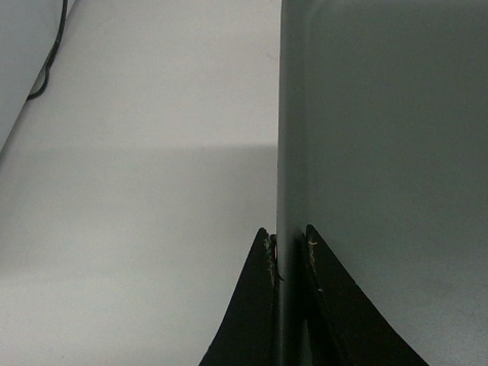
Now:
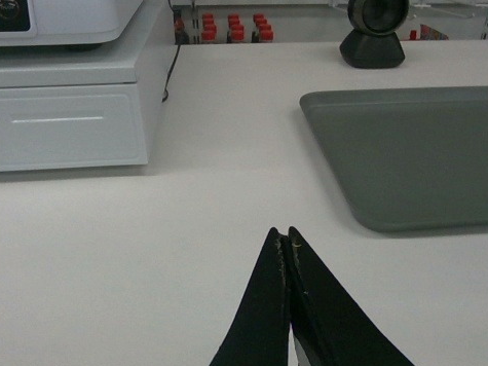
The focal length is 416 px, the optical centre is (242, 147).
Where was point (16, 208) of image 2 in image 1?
out of view
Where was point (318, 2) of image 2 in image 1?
out of view
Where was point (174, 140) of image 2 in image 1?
[22, 191]
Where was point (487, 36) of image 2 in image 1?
out of view
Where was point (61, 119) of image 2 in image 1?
out of view
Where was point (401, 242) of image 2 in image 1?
out of view
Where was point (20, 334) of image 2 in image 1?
out of view
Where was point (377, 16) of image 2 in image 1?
out of view
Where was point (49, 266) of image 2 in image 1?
out of view
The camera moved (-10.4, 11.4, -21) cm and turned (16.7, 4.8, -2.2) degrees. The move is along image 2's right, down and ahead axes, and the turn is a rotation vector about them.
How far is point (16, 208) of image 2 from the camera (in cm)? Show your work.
Same point in image 1: out of view, so can't triangulate
Estimated depth ≈ 35.8 cm
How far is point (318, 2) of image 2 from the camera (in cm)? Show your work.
Same point in image 1: out of view, so can't triangulate
Estimated depth ≈ 121.8 cm
